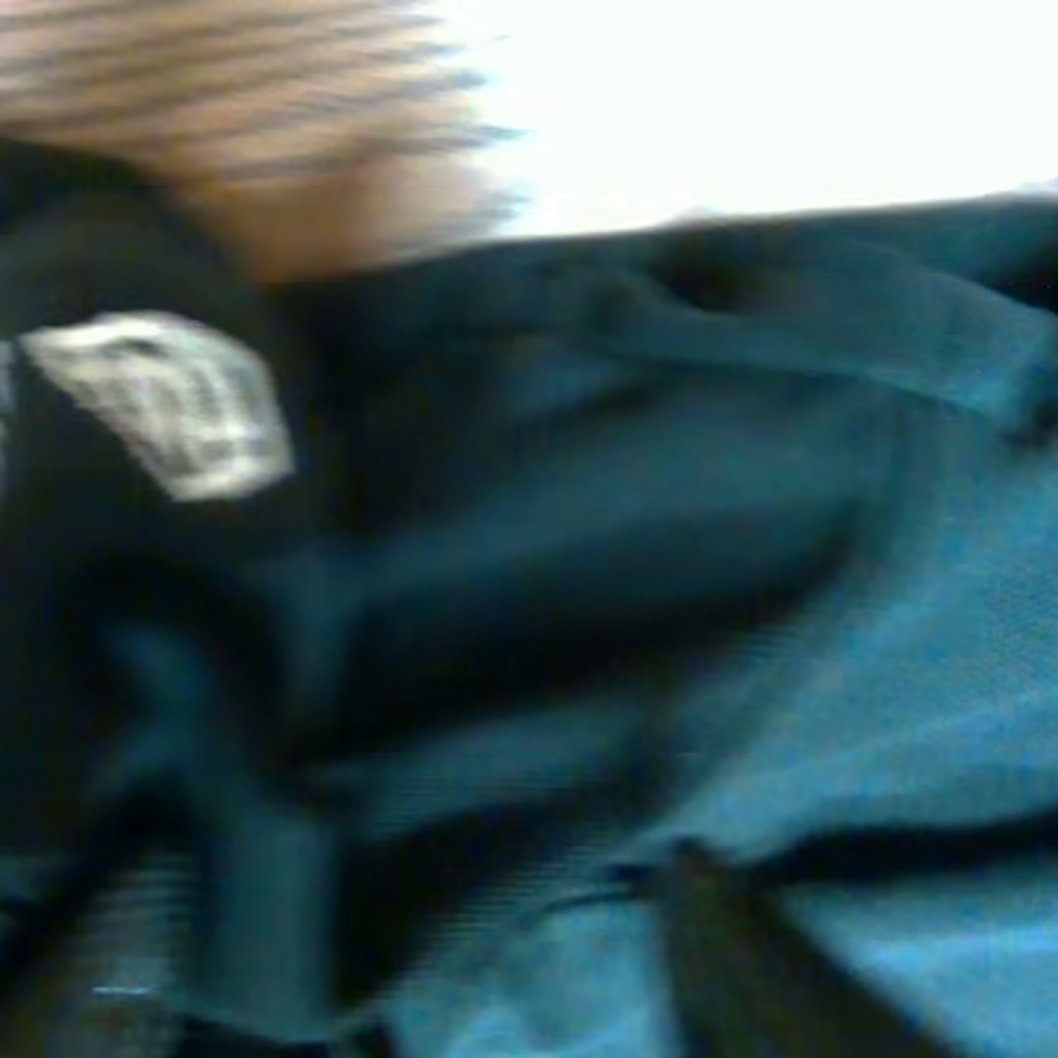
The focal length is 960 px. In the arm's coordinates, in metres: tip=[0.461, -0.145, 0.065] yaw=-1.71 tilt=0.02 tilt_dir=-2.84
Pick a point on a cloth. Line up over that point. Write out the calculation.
Cloth: at (841, 542)
Going straight down, the gripper lands at: (416, 566)
Gap right in the image ≈ 0.068 m
Gap up in the image ≈ 0.003 m
Image right, in the arm's axes = (cos(yaw), sin(yaw)) = (cos(-1.71), sin(-1.71)) = (-0.139, -0.990)
Image up, in the arm's axes = (-sin(yaw), cos(yaw)) = (0.990, -0.139)
Move = gap right * image right + gap up * image up = 0.068 * (-0.139, -0.990) + 0.003 * (0.990, -0.139) = (-0.006, -0.068) m
New position = tip + move = (0.461, -0.145) + (-0.006, -0.068) = (0.455, -0.213) m
Length of the move = sqrt((-0.006)^2 + (-0.068)^2) = 0.068 m
Already lined up (within 0.02 m)? 0.068 >= 0.02, so no
